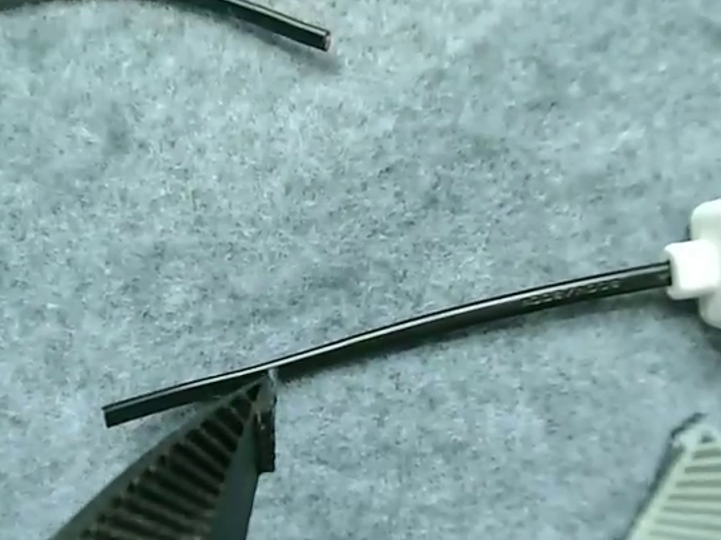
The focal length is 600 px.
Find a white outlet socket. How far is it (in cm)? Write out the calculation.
Location: (717, 260)
Edges: (699, 205), (699, 311)
Apparent size = 311 - 205 = 106 px
True size ~ 2.3 cm
Distance = focal length * true size / apparent size = 600 * 2.3 / 106 = 13.0 cm
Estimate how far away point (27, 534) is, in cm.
15.6
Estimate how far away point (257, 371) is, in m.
0.143
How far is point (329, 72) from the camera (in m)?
0.139
